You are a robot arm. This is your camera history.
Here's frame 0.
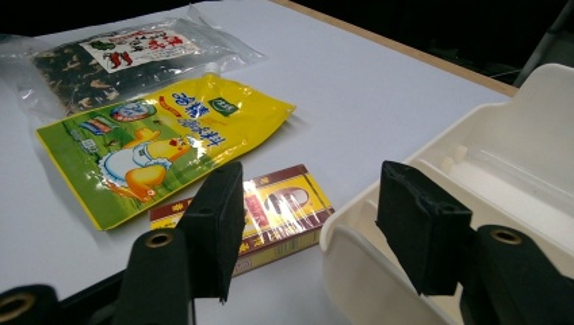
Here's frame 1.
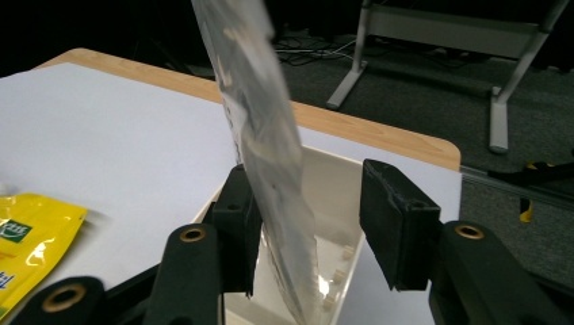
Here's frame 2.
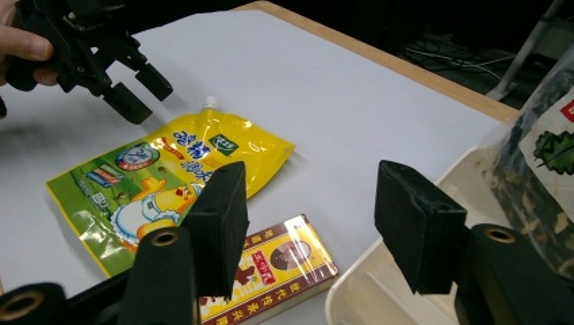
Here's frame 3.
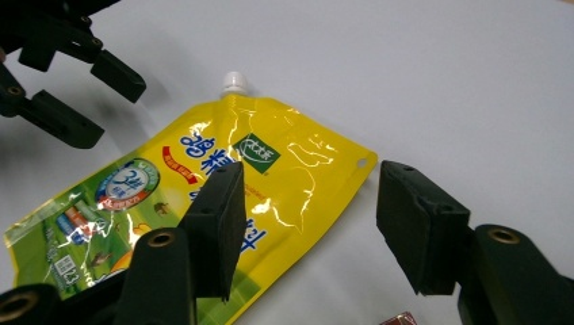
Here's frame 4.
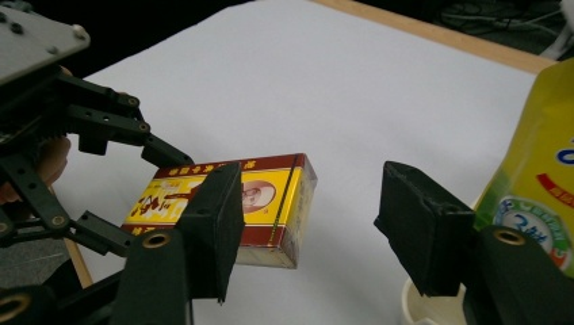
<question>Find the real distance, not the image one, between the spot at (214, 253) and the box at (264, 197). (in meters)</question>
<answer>0.085 m.</answer>
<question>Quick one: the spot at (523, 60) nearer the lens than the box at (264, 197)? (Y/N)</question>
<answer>N.</answer>
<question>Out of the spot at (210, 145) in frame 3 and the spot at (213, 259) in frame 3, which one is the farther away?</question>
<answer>The spot at (210, 145) in frame 3.</answer>
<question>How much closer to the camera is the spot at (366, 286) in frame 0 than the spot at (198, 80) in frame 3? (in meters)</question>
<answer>0.144 m.</answer>
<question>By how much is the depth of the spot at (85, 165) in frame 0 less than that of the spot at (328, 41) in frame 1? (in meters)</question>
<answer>1.827 m.</answer>
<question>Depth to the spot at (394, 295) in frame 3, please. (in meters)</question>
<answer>0.152 m.</answer>
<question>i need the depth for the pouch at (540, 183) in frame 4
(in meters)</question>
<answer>0.141 m.</answer>
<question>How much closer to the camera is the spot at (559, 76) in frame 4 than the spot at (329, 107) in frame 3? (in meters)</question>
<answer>0.107 m.</answer>
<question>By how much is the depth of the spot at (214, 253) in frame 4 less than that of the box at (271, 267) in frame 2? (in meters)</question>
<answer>0.152 m.</answer>
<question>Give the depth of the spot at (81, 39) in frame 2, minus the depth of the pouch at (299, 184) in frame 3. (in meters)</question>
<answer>0.083 m.</answer>
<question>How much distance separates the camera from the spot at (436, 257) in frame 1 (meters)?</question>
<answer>0.070 m.</answer>
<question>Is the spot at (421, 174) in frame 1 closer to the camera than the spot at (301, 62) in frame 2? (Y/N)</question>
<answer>Y.</answer>
